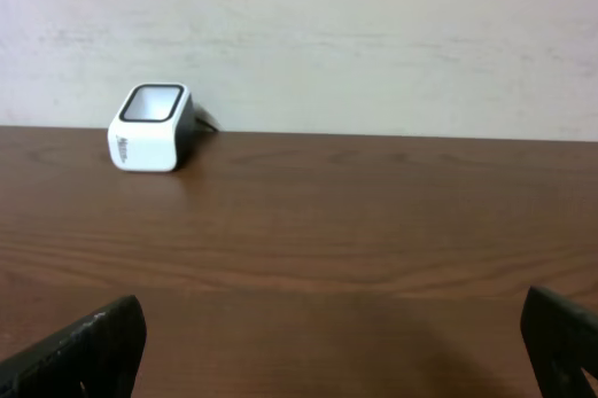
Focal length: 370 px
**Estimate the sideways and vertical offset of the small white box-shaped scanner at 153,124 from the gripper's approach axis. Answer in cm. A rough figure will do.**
Shift 22 centimetres left and 5 centimetres down.

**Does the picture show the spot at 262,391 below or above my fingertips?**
The spot at 262,391 appears below the fingertips in the picture.

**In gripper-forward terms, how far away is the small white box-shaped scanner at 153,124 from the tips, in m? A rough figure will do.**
About 0.39 metres.

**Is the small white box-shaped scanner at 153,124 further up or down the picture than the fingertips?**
In the picture, the small white box-shaped scanner at 153,124 appears further up.

